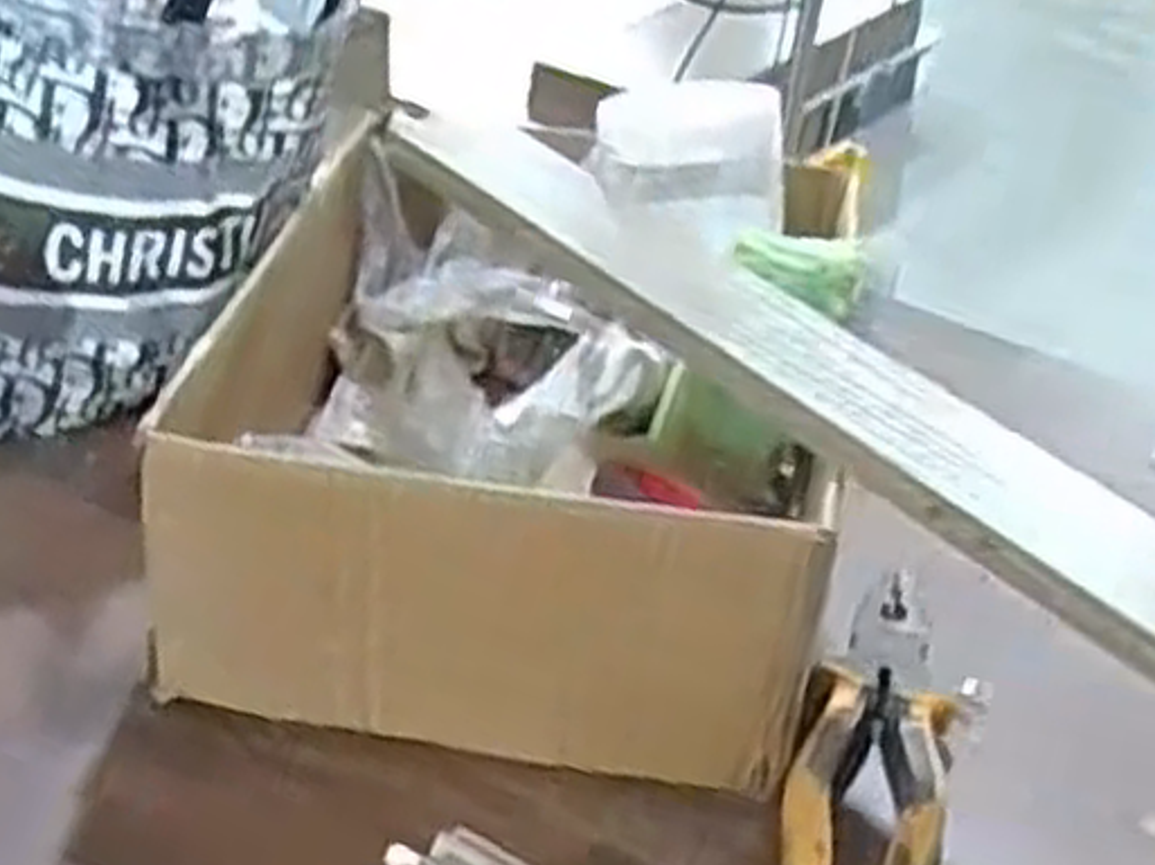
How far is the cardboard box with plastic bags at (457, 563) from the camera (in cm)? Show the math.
Endpoints: (136, 432), (834, 546)
Physical size ≈ 30.4 cm
Apparent size = √((834 − 136)² + (546 − 432)²) = 707 px
Focal length ≈ 1630 px
Distance from the camera = focal length × physical size ÷ apparent size = 1630 × 30.4 ÷ 707 = 70.1 cm
